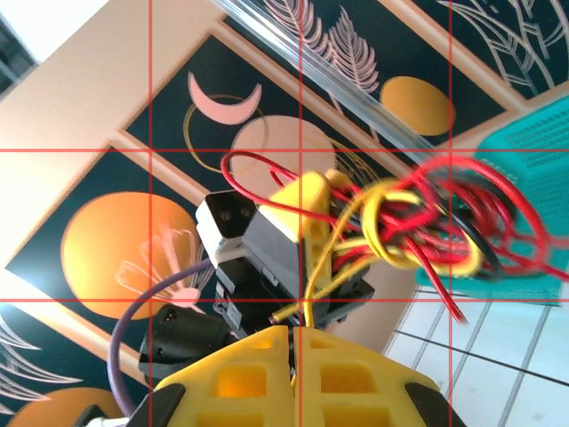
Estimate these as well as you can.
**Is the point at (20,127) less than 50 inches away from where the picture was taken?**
yes

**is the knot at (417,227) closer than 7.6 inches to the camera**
yes

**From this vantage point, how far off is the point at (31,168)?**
About 27.0 inches from the camera.

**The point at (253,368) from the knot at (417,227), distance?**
Around 4.1 inches.

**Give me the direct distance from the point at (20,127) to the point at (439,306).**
Roughly 35.3 inches.

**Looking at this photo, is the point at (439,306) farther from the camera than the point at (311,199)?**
yes

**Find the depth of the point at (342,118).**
That's 34.3 inches.

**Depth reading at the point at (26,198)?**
Around 26.6 inches.

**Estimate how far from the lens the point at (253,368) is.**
It's 2.8 inches away.

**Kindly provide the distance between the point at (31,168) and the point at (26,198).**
Roughly 2.4 inches in a straight line.

